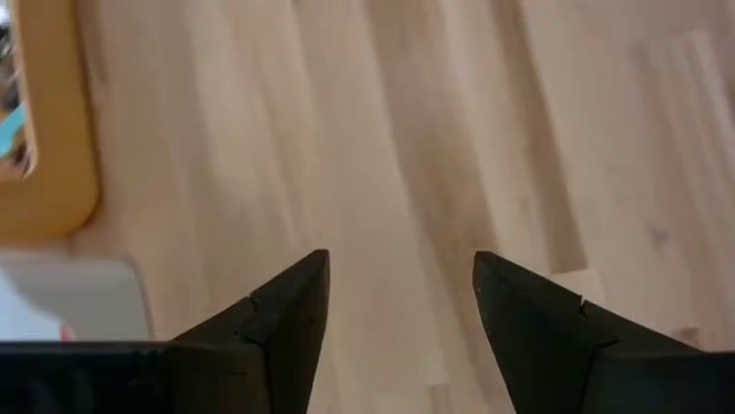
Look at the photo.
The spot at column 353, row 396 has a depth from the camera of 0.217 m.
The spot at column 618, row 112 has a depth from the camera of 0.203 m.
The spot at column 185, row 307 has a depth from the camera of 0.233 m.
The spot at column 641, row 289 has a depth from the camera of 0.198 m.
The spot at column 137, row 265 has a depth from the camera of 0.238 m.
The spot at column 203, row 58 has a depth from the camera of 0.239 m.
